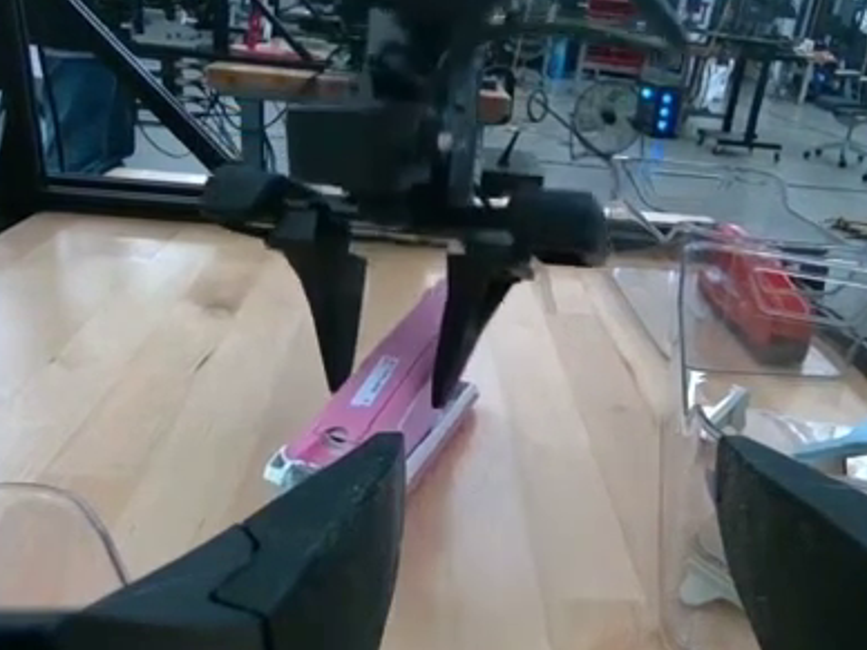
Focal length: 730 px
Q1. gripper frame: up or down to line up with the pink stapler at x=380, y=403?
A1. The gripper should go down.

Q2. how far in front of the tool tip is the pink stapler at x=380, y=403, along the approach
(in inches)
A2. It's 8 in.

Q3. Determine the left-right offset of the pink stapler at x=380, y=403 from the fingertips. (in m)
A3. For the pink stapler at x=380, y=403: 0.06 m left.

